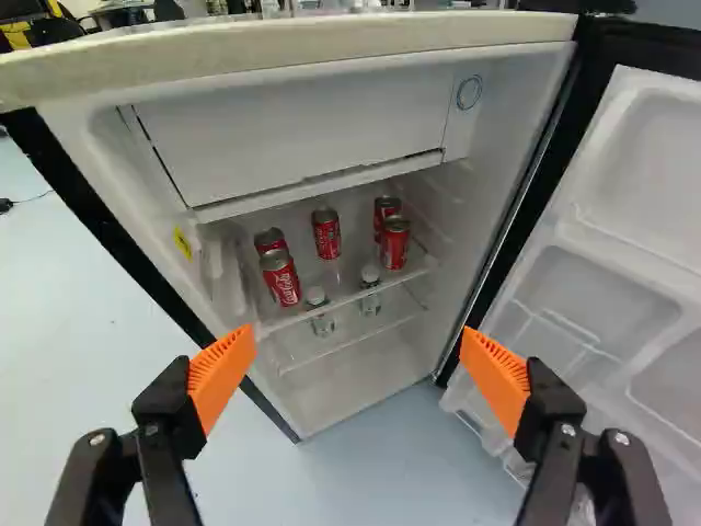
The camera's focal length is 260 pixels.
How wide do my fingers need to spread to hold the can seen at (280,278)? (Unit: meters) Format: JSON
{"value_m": 0.053}
